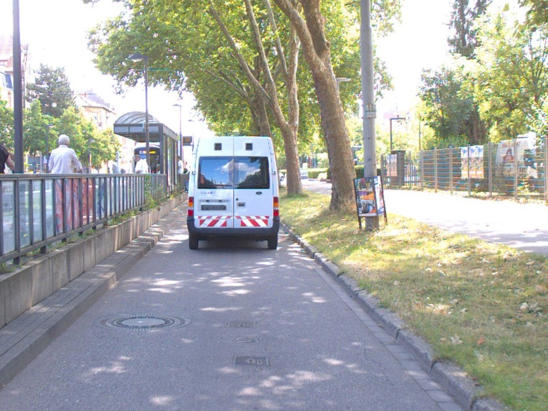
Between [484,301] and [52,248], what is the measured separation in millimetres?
5236

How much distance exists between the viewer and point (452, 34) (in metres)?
47.6

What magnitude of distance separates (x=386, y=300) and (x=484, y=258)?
12.4 feet

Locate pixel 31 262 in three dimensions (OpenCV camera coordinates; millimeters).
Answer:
(-2653, 597, 8264)

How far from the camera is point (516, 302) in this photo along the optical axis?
852cm

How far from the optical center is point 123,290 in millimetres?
10368

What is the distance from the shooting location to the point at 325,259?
13.7m

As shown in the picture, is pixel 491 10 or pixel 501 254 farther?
pixel 491 10

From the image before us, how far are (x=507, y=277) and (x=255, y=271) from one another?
413cm

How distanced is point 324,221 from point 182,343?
43.8 feet

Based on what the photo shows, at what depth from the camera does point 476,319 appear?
7.70 metres

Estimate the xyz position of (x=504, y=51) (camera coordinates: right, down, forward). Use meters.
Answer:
(9.53, -6.09, 32.08)

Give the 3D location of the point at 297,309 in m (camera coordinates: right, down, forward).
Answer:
(0.26, 1.15, 8.89)

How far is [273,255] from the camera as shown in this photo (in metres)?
14.9

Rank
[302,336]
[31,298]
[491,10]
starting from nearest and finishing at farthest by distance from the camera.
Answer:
1. [302,336]
2. [31,298]
3. [491,10]

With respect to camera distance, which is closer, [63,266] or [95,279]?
[63,266]

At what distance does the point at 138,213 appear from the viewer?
60.5 ft

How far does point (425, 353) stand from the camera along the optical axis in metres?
6.68

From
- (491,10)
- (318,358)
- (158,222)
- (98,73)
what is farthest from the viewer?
(98,73)

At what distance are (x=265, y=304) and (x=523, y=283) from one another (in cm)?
319

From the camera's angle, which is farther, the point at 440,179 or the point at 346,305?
the point at 440,179

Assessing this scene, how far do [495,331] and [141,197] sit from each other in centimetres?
1406

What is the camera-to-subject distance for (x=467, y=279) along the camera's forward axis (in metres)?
10.2
